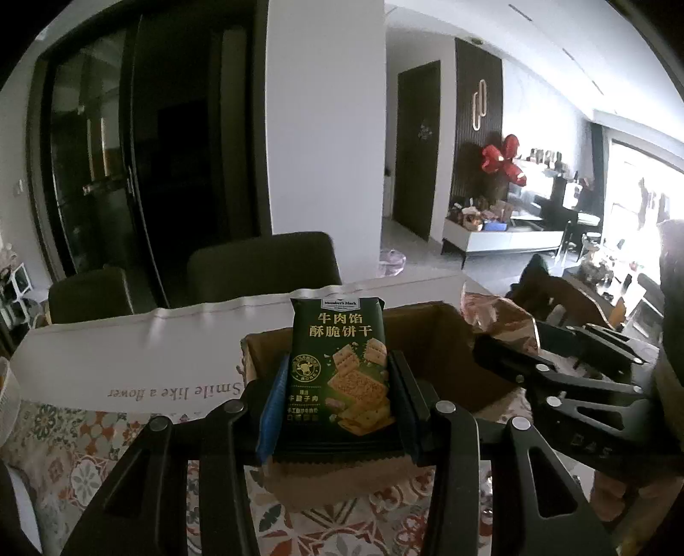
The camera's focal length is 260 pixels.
Is pixel (128, 184) nearer to the point the photo was taken from than pixel (538, 366)? (yes/no)
=> No
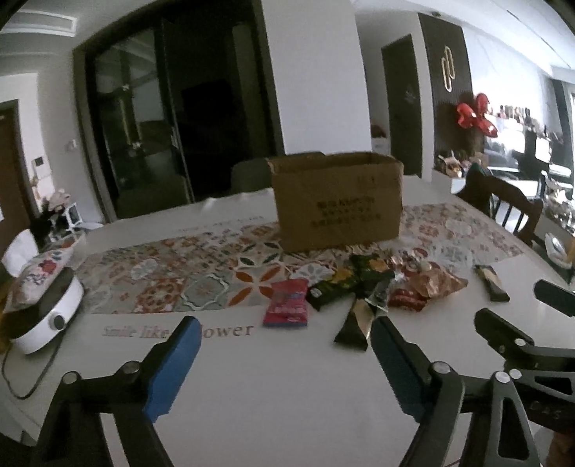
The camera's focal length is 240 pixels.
Is pixel (293, 87) nearer to the point the photo was taken from than pixel (355, 244)? (yes/no)
=> No
